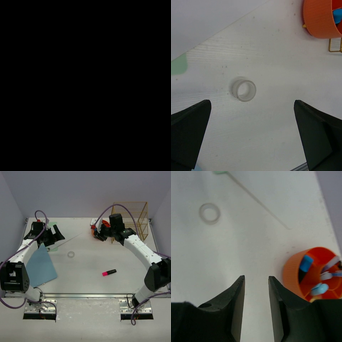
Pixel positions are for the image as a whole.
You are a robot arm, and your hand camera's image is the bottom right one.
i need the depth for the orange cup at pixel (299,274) Roughly 13 in from the viewpoint.
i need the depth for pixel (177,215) Roughly 14 in from the viewpoint.
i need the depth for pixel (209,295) Roughly 13 in from the viewpoint.
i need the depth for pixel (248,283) Roughly 15 in from the viewpoint.
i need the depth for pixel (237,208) Roughly 15 in from the viewpoint.
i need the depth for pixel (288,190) Roughly 18 in from the viewpoint.
